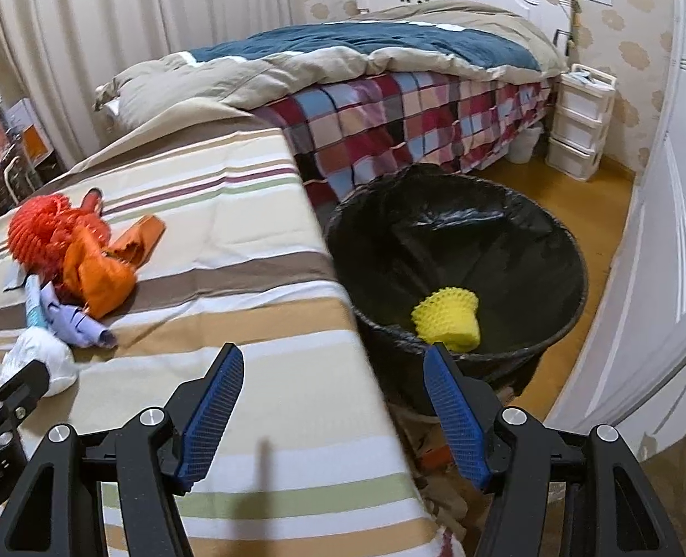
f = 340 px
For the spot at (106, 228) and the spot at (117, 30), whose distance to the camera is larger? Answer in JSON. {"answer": "spot at (117, 30)"}
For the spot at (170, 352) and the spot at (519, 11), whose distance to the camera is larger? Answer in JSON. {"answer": "spot at (519, 11)"}
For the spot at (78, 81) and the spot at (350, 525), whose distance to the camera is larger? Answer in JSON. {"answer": "spot at (78, 81)"}
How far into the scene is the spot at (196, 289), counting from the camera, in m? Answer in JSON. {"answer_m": 0.197}
